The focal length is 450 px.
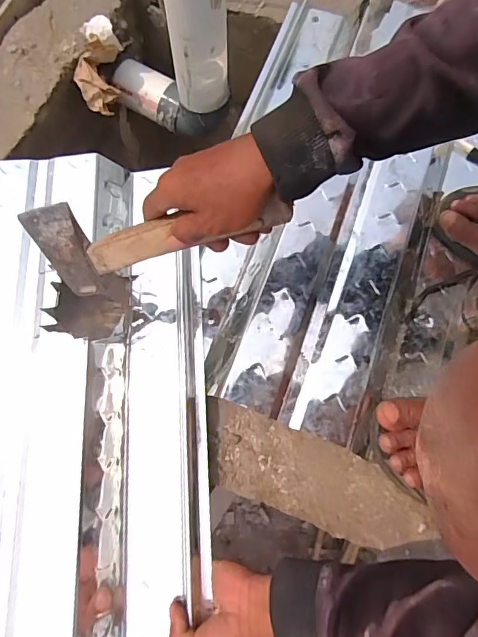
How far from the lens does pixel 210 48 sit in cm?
53.7

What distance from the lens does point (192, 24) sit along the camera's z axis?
1.649 feet

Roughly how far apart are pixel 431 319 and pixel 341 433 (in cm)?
18.4

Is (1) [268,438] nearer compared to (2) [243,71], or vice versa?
(1) [268,438]

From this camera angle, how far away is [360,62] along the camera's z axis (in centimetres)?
28.0

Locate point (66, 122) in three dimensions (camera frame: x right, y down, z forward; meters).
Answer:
(-0.330, -0.377, 0.815)

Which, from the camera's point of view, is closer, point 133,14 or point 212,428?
point 212,428

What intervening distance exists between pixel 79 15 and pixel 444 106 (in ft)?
2.031

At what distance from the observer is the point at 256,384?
48.3cm

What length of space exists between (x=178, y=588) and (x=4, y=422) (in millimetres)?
240

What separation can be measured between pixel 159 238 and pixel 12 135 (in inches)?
15.03

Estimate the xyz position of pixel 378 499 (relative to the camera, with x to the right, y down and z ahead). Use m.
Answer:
(0.144, 0.184, 0.505)

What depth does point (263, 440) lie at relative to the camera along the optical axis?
0.519 metres

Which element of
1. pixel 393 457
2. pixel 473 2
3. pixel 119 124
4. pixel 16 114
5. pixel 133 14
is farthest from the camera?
pixel 119 124

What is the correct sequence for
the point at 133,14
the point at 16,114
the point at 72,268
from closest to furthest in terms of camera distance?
the point at 72,268
the point at 16,114
the point at 133,14

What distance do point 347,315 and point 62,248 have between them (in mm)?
303

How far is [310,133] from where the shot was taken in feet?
0.929

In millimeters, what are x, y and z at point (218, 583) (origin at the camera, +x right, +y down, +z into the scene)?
(-20, 235, 443)

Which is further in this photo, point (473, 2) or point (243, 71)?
point (243, 71)

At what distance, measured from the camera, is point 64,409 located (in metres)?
0.466

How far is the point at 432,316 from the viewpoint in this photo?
548mm

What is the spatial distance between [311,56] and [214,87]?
0.510 ft

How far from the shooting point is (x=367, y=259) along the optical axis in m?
0.522
